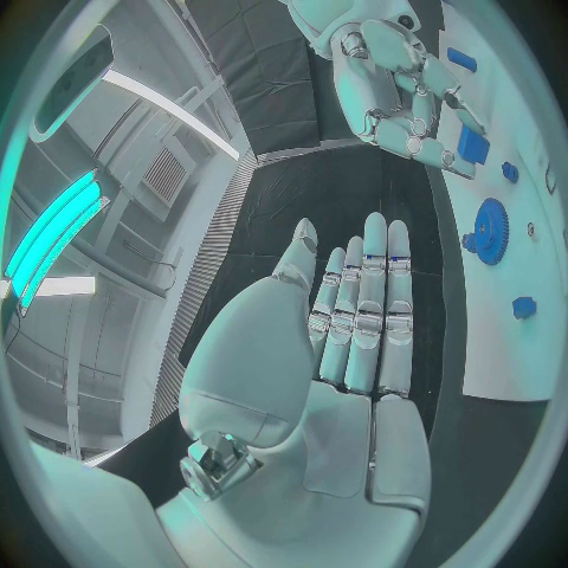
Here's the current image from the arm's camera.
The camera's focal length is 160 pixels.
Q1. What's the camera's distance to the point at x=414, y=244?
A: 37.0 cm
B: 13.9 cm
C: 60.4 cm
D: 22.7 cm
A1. C

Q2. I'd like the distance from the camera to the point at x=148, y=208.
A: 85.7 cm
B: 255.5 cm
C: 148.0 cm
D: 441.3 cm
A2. C

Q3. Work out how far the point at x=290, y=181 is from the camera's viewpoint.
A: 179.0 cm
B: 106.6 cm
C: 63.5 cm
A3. B

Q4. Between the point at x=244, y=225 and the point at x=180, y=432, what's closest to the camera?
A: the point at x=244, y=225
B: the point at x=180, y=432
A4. B

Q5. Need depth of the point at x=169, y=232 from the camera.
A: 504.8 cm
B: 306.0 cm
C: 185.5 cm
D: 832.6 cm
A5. C

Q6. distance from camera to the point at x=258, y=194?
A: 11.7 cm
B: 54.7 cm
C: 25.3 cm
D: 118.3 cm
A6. D

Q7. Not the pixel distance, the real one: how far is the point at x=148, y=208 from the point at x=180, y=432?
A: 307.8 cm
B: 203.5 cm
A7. B

